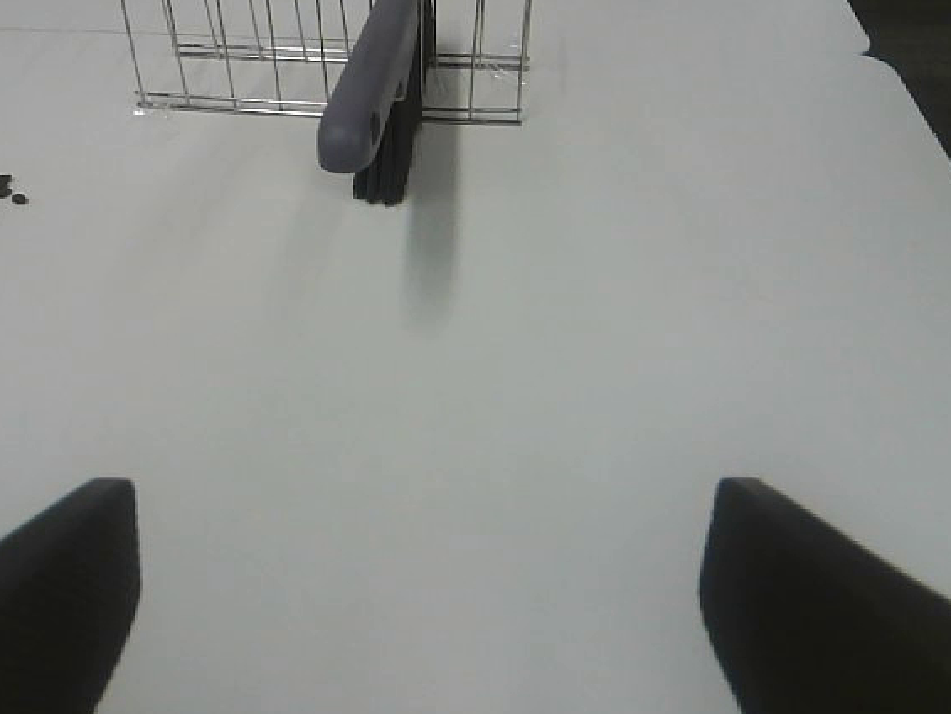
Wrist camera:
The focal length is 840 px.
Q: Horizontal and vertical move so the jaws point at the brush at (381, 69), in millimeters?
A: Move the gripper 15 millimeters to the left and 34 millimeters up.
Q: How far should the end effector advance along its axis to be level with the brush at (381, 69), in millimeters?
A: The brush at (381, 69): 378 millimeters.
